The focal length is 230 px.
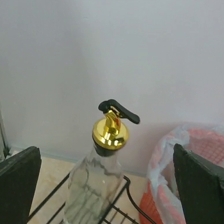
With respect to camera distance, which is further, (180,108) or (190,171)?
(180,108)

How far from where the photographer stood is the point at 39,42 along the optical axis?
415 millimetres

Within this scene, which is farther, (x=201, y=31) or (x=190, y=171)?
(x=201, y=31)

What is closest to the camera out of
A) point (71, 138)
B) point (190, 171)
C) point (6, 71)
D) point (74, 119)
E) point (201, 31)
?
point (190, 171)

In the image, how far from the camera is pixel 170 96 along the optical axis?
0.473 m

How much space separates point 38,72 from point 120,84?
168 mm

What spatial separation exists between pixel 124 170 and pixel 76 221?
35.0 centimetres

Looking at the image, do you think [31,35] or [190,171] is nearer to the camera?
[190,171]

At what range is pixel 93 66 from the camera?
17.38 inches

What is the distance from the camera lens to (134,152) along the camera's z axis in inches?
24.09

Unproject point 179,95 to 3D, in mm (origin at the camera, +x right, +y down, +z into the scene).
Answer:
(137, -34, 468)

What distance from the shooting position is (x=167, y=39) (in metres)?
0.391

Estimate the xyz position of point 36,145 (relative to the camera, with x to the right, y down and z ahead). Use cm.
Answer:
(-21.4, 9.6, 63.7)

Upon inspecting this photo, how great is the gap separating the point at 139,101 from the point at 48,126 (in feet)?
0.799

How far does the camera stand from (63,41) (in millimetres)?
410

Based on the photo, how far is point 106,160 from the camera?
23.8cm

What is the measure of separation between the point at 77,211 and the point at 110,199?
51mm

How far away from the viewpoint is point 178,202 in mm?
379

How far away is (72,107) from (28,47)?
6.36 inches

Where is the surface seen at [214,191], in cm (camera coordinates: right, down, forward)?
(4.1, 3.2, 9.1)

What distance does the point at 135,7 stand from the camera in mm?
361

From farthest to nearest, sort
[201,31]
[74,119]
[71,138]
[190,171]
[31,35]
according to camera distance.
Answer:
[71,138], [74,119], [31,35], [201,31], [190,171]

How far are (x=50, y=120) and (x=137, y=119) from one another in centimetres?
39.6
